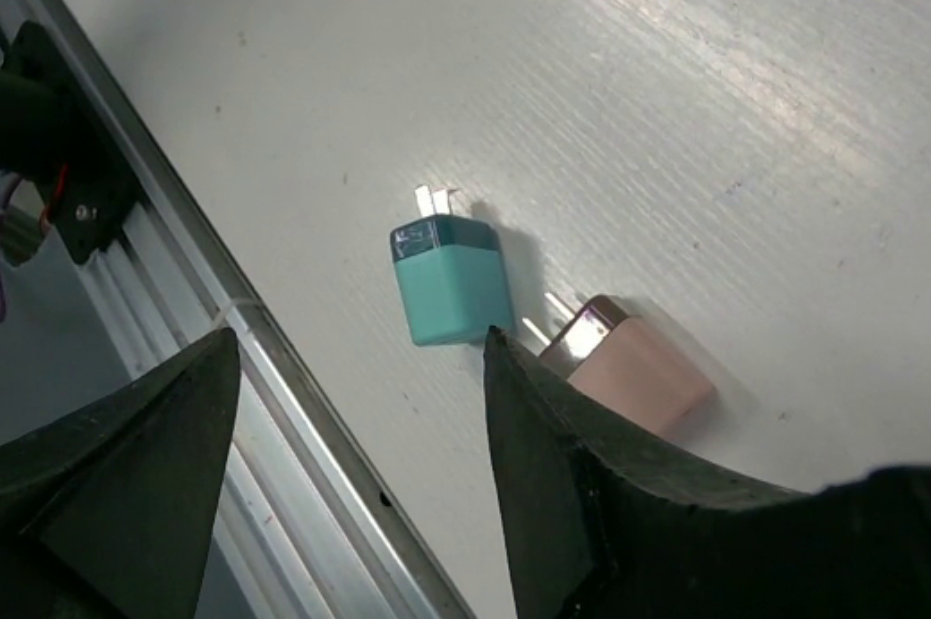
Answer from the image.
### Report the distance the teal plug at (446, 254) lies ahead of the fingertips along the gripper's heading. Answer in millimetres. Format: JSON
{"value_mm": 78}

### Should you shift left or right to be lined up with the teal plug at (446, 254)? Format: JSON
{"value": "right"}

